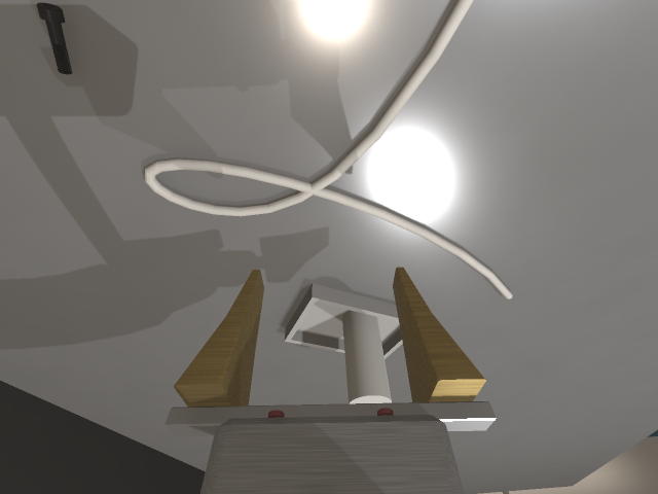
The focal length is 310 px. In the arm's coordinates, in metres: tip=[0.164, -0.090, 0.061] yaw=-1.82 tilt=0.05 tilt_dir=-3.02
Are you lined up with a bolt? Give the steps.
Bolt: at (56, 34)
Going straight down, the gripper lands at: (325, 211)
Error right in the picture ≈ -0.106 m
Error up in the picture ≈ 0.096 m
Picture right, in the arm's axes = (cos(yaw), sin(yaw)) = (cos(-1.82), sin(-1.82)) = (-0.247, -0.969)
Picture up, in the arm's axes = (-sin(yaw), cos(yaw)) = (0.969, -0.247)
Move = error right · picture right + error up · picture up = -0.106 · (-0.247, -0.969) + 0.096 · (0.969, -0.247) = (0.119, 0.079) m
Goal = tip + move = (0.164, -0.090) + (0.119, 0.079) = (0.283, -0.011) m
Length of the move = √(0.119² + 0.079²) = 0.143 m
Lined up (within 0.02 m)? 0.143 ≥ 0.02, so no
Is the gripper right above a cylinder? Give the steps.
Cylinder: at (364, 359)
Going straight down, the gripper lands at: (325, 211)
Error right in the picture ≈ 0.025 m
Error up in the picture ≈ -0.097 m
Picture right, in the arm's axes = (cos(yaw), sin(yaw)) = (cos(-1.82), sin(-1.82)) = (-0.247, -0.969)
Picture up, in the arm's axes = (-sin(yaw), cos(yaw)) = (0.969, -0.247)
Move = error right · picture right + error up · picture up = 0.025 · (-0.247, -0.969) + (-0.097) · (0.969, -0.247) = (-0.100, 0.000) m
Goal = tip + move = (0.164, -0.090) + (-0.100, 0.000) = (0.064, -0.090) m
Length of the move = √((-0.100)² + 0.000²) = 0.100 m
Lined up (within 0.02 m)? 0.100 ≥ 0.02, so no
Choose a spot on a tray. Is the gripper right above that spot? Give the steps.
Tray: at (330, 319)
Going straight down, the gripper lands at: (325, 211)
Error right in the picture ≈ 0.002 m
Error up in the picture ≈ -0.114 m
Picture right, in the arm's axes = (cos(yaw), sin(yaw)) = (cos(-1.82), sin(-1.82)) = (-0.247, -0.969)
Picture up, in the arm's axes = (-sin(yaw), cos(yaw)) = (0.969, -0.247)
Move = error right · picture right + error up · picture up = 0.002 · (-0.247, -0.969) + (-0.114) · (0.969, -0.247) = (-0.111, 0.026) m
Goal = tip + move = (0.164, -0.090) + (-0.111, 0.026) = (0.053, -0.064) m
Length of the move = √((-0.111)² + 0.026²) = 0.114 m
Lined up (within 0.02 m)? 0.114 ≥ 0.02, so no
